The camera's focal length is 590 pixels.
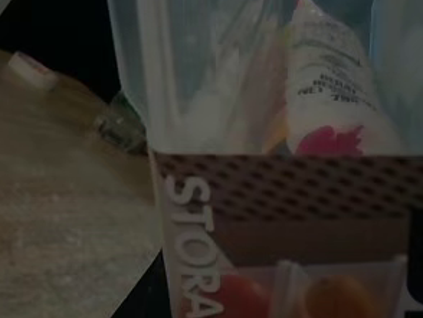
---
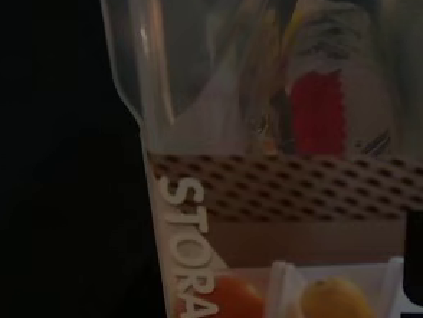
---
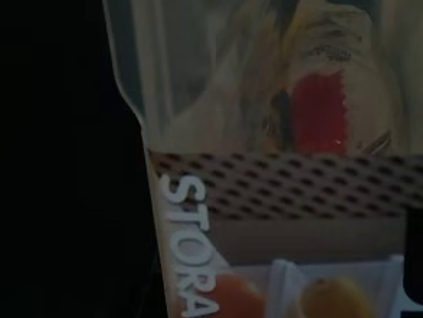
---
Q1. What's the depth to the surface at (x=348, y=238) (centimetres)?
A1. Close to 6.0 centimetres.

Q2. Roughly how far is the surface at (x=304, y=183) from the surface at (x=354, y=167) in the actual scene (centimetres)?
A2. The distance is about 0.5 centimetres.

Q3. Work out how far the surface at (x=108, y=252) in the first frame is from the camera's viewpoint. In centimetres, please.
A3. Its depth is about 55.7 centimetres.

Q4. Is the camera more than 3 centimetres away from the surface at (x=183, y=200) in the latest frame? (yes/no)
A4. yes

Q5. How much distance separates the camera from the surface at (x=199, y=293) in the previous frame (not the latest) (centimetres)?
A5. Approximately 6.0 centimetres.

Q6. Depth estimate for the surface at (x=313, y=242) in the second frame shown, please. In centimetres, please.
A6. It's about 5.6 centimetres away.

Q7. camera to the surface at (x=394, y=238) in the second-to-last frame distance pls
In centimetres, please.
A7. Maybe 5.5 centimetres.

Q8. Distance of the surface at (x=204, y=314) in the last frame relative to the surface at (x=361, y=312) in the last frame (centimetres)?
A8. Around 1.7 centimetres, point to point.

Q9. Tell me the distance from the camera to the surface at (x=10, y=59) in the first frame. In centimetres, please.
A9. Approximately 105.0 centimetres.

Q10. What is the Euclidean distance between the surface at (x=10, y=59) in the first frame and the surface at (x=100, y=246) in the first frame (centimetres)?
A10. Roughly 59.6 centimetres.

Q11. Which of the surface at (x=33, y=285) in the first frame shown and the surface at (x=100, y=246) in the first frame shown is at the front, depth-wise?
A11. That's the surface at (x=33, y=285) in the first frame shown.

